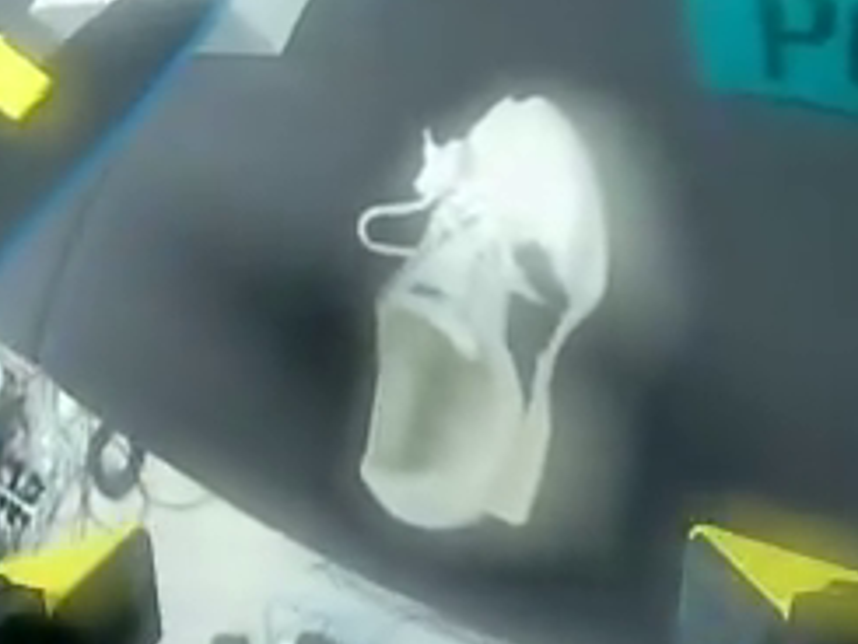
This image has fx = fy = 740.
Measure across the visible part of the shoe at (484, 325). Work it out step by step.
Physical span ≈ 25.4 cm
Endpoints: (481, 121), (487, 516)
Span in pixels = √((487 − 481)² + (516 − 121)²) = 395 px
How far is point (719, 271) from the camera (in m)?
0.447
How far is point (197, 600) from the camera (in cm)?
140.3
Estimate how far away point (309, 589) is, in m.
1.193
